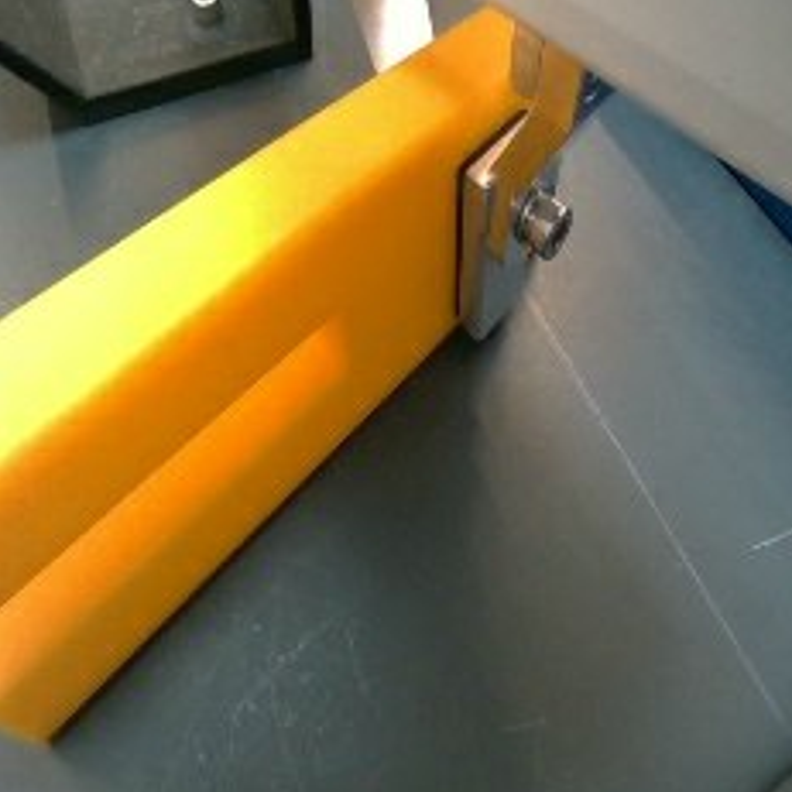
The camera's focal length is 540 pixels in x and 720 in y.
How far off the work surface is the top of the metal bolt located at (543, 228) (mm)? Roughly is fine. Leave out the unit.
36
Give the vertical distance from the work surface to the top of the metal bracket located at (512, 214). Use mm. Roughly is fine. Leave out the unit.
58
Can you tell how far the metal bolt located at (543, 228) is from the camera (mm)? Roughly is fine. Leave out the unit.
122
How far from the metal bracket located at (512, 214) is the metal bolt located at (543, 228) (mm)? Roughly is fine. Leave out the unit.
7
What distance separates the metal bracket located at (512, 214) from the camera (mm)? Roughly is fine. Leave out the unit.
122
